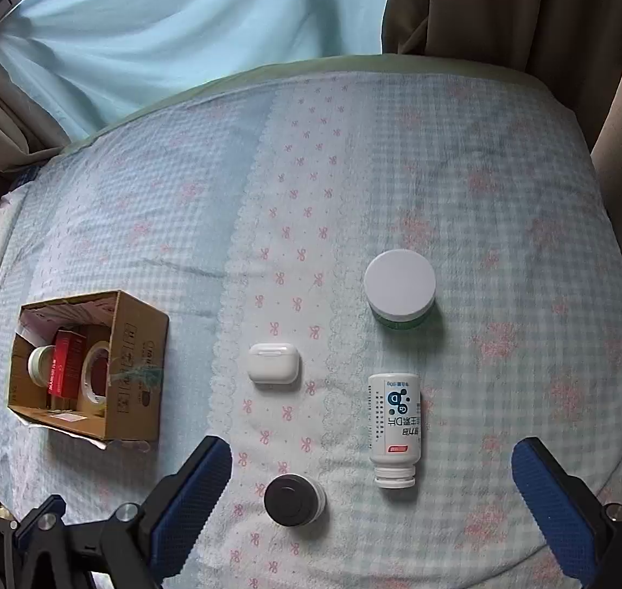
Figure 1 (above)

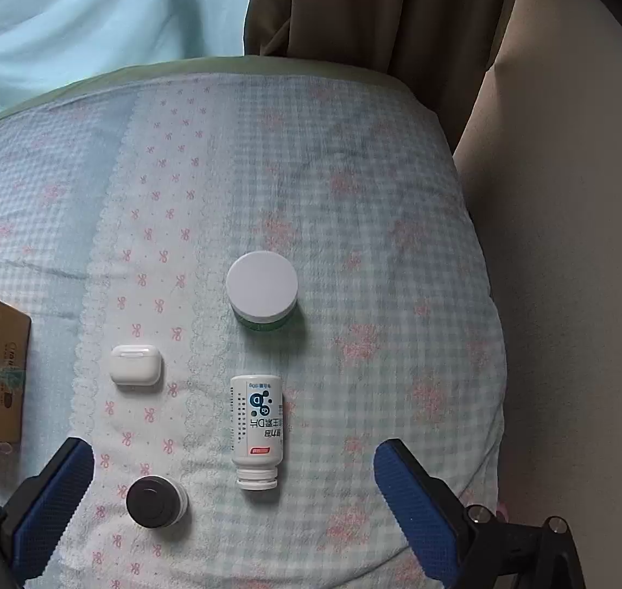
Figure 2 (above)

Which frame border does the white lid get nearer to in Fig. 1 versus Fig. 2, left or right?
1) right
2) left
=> 1
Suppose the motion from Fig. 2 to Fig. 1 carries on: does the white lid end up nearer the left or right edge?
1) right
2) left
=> 1
